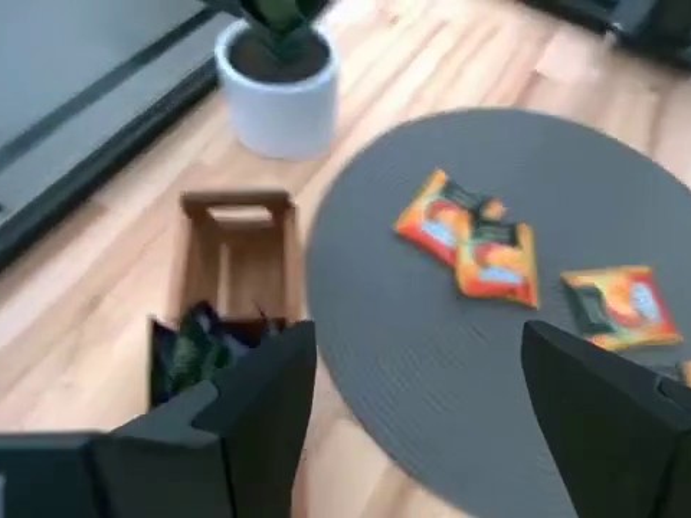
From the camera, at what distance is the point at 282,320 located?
289 mm

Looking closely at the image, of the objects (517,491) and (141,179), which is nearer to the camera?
(517,491)

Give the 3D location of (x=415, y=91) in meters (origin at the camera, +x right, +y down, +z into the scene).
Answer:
(0.071, -0.169, 0.466)

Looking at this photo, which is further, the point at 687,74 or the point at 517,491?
the point at 687,74

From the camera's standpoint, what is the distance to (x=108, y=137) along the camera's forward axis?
15.47 inches

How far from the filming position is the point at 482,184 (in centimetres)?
40.5

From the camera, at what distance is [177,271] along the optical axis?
0.956 ft

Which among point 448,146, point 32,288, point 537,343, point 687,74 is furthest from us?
point 687,74

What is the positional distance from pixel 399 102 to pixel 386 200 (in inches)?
4.89

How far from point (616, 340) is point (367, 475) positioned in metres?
0.207

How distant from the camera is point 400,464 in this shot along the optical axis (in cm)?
28.8

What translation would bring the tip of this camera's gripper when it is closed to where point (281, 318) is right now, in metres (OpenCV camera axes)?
(-0.057, 0.016, 0.180)

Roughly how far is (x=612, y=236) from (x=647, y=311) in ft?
0.240

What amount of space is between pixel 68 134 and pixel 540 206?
1534 millimetres

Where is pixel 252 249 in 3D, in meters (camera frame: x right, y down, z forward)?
(-0.068, -0.007, 0.350)

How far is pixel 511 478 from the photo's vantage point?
11.22 inches

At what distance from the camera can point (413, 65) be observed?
0.486 metres

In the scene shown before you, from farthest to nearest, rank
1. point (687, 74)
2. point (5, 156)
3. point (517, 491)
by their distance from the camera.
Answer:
point (5, 156) → point (687, 74) → point (517, 491)

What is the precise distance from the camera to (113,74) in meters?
1.647

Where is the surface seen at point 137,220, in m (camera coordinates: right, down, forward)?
(-0.159, -0.029, 0.371)

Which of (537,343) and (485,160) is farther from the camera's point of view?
(485,160)

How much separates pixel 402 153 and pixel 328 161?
0.067m

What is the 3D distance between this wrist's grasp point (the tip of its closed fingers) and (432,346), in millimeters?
228

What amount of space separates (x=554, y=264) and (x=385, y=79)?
0.249m

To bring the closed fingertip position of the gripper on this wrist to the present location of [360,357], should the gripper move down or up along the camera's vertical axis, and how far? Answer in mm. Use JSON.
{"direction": "down", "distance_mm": 48}

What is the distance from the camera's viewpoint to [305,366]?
0.315 ft

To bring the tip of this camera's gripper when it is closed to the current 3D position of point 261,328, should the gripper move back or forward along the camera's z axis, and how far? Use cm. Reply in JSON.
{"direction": "forward", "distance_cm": 17.1}
